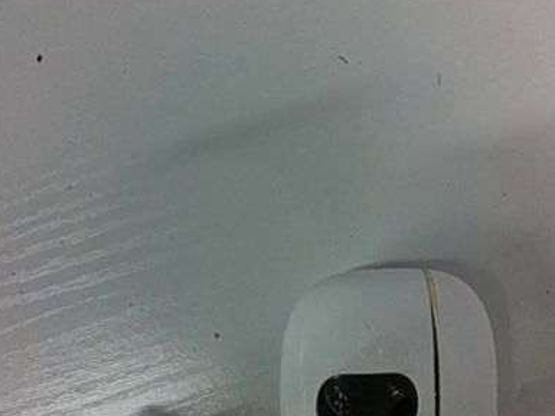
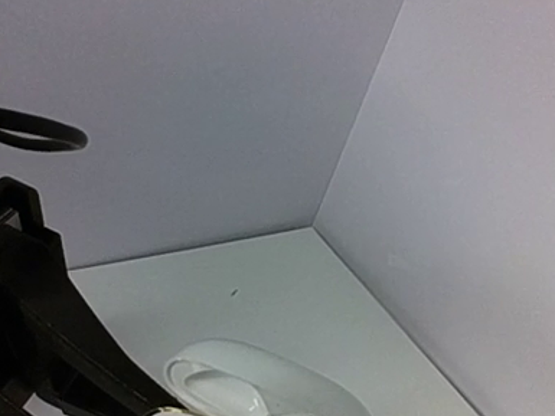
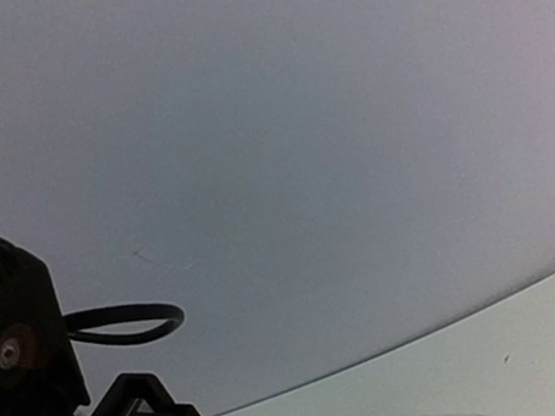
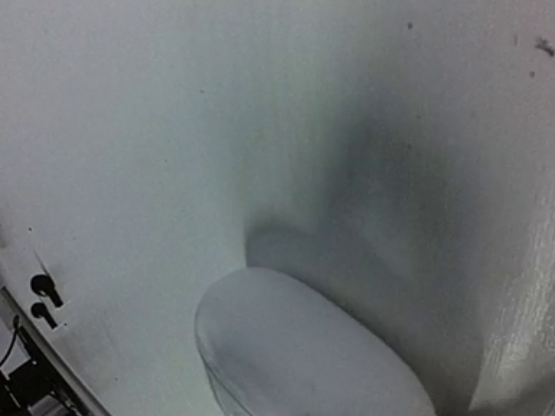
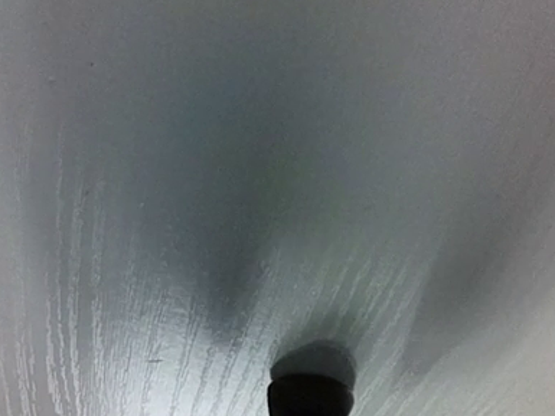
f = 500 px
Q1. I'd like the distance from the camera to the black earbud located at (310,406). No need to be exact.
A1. The depth is 4 in.

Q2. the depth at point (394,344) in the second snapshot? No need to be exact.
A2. About 25 in from the camera.

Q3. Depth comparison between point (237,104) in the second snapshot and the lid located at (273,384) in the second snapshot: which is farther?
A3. I'd go with point (237,104) in the second snapshot.

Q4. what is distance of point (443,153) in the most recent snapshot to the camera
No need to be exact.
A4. 3 in, roughly.

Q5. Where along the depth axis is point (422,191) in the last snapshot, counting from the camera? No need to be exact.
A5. Looks like 3 in.

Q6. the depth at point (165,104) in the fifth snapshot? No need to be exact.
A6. Around 3 in.

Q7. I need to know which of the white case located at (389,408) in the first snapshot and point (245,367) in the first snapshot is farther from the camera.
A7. Looks like point (245,367) in the first snapshot.

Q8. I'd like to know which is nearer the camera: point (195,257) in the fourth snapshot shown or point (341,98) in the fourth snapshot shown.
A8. I'd say point (341,98) in the fourth snapshot shown.

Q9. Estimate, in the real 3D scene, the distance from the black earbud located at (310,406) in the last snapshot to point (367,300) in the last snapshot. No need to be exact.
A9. approx 1 in

